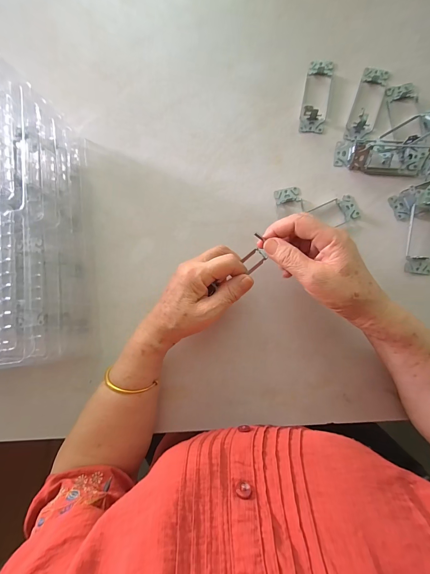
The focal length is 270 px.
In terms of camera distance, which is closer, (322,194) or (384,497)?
(384,497)

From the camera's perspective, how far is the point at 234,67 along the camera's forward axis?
40.4 centimetres

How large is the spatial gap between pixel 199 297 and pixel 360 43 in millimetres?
423

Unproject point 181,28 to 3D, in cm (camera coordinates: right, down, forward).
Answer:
(-5.3, -40.1, 42.2)

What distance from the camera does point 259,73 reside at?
1.307 ft

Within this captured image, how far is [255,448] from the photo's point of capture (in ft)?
0.826

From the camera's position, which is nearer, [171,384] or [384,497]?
[384,497]

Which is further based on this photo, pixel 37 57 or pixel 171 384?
pixel 37 57

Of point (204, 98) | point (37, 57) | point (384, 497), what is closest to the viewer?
point (384, 497)

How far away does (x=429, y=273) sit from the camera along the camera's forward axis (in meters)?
0.346

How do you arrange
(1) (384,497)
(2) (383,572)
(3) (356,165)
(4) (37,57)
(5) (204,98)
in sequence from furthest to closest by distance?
1. (4) (37,57)
2. (5) (204,98)
3. (3) (356,165)
4. (1) (384,497)
5. (2) (383,572)

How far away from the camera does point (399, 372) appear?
30.2cm

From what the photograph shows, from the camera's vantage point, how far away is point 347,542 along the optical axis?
0.181 m

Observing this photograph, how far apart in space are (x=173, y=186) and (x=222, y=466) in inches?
13.99

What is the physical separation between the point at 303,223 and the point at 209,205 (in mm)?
162

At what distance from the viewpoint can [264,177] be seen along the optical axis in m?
0.387

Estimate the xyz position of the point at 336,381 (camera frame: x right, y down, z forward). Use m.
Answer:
(0.158, 0.122, 0.352)

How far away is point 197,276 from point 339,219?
217 millimetres

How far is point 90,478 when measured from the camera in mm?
300

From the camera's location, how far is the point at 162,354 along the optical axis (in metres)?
0.319

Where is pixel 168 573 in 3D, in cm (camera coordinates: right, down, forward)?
(-3.2, 19.3, 18.3)

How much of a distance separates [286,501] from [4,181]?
1.377ft

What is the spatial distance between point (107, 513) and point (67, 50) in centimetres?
63.8
